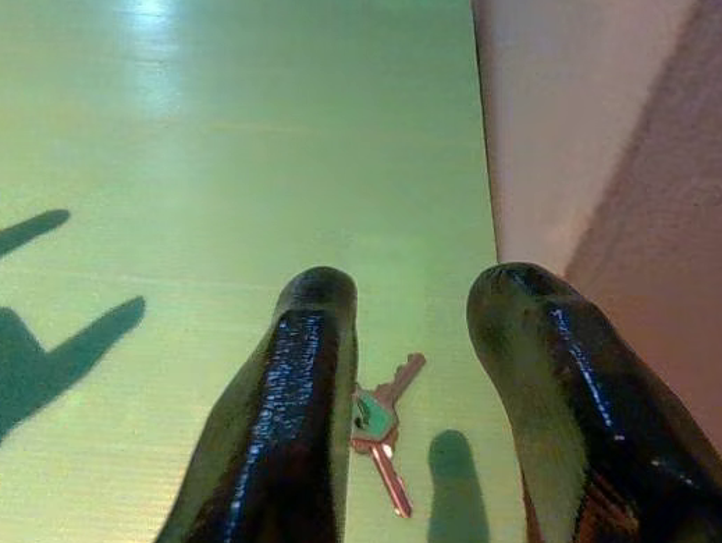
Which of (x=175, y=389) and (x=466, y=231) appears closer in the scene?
(x=175, y=389)

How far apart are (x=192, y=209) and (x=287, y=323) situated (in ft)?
0.777

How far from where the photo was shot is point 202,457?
0.063 metres

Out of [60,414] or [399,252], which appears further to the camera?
[399,252]

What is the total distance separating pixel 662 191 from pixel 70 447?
0.231 m

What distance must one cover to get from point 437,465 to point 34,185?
9.72 inches

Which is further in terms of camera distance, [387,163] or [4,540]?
[387,163]

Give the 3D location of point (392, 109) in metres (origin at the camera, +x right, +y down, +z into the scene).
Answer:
(0.021, -0.104, 0.355)

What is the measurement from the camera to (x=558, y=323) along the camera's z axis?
0.241ft

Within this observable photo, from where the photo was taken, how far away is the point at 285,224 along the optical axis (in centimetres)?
29.5

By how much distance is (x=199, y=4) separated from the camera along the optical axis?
0.410 m

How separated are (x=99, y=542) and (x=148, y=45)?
0.306 meters

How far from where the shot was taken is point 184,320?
0.851 feet

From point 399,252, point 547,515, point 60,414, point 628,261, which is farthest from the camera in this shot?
point 399,252

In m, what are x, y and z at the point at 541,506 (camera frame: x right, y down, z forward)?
(0.026, 0.033, 0.080)

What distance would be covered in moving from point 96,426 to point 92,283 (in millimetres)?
70

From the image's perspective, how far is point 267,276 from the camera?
276 mm

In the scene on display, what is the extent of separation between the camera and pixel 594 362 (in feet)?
0.220

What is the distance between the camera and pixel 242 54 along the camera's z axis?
37.7 cm

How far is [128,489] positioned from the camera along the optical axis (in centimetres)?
21.8

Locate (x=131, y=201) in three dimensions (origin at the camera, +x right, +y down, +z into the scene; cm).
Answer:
(-12.0, -3.7, 29.7)

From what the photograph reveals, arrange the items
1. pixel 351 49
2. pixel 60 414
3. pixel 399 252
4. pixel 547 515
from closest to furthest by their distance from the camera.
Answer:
pixel 547 515
pixel 60 414
pixel 399 252
pixel 351 49

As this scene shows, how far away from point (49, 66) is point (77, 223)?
139 millimetres
